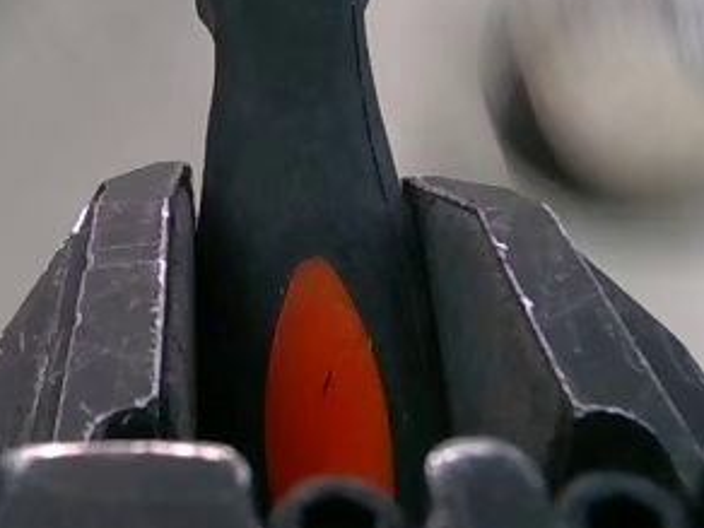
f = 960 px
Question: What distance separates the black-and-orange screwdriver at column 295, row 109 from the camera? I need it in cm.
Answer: 8.9 cm

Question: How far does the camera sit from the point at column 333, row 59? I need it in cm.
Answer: 9.1 cm

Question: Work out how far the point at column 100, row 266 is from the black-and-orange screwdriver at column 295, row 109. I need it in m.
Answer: 0.027 m

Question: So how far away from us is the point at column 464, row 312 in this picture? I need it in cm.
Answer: 7.8 cm

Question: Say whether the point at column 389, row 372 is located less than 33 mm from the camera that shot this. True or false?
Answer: false

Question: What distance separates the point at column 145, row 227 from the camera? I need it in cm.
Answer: 7.7 cm

